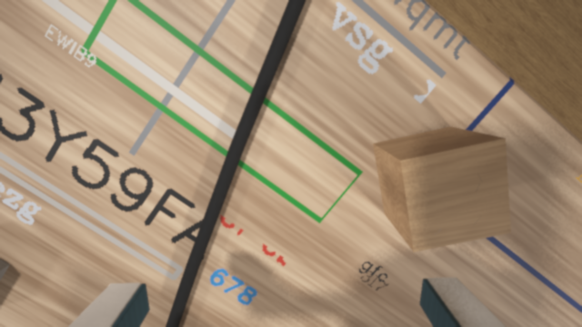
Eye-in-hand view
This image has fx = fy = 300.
Q: distance between pixel (528, 289) and the block at pixel (445, 186)?
[A] 45 millimeters [B] 104 millimeters [C] 68 millimeters [D] 159 millimeters
B
distance from camera to the block at pixel (445, 186)?
[A] 107 millimeters [B] 67 millimeters
A
Please determine how far apart pixel (10, 61) and pixel (312, 123) are.
[A] 80 millimeters [B] 135 millimeters [C] 226 millimeters [D] 379 millimeters
B
